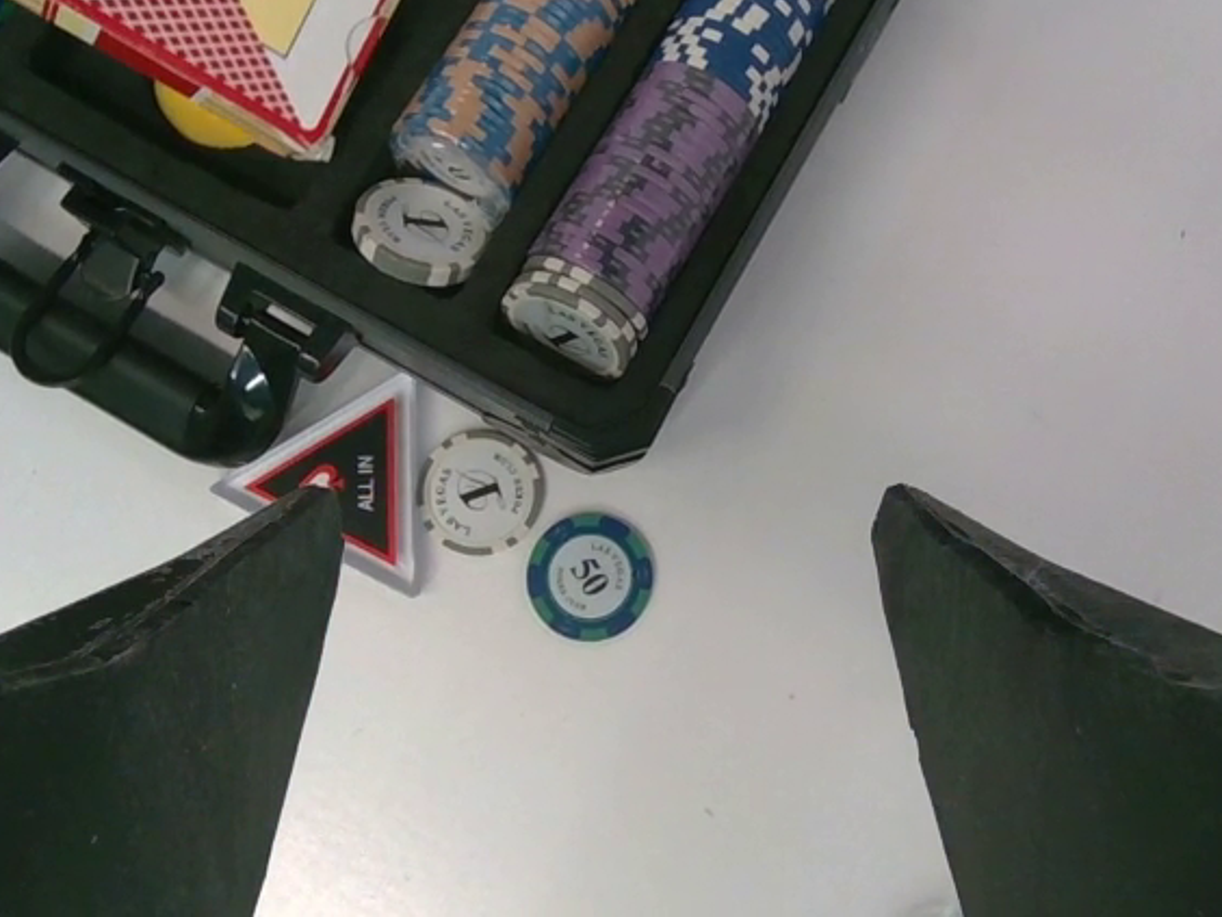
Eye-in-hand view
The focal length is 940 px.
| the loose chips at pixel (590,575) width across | 4 cm |
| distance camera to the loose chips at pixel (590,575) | 30 cm |
